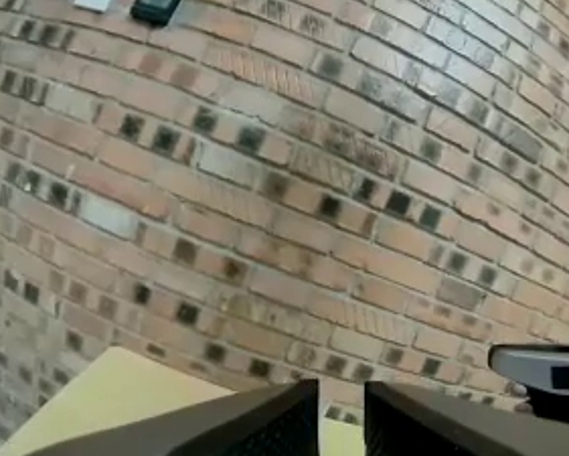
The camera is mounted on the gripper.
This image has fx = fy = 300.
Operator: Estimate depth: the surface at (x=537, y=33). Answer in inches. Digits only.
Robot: 19.5
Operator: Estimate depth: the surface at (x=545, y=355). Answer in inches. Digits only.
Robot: 7.4
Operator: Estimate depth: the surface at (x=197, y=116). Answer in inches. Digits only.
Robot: 21.8
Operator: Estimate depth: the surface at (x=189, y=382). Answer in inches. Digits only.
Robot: 23.7
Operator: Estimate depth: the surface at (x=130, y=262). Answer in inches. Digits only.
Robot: 23.3
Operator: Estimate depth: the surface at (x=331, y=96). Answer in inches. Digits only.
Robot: 21.3
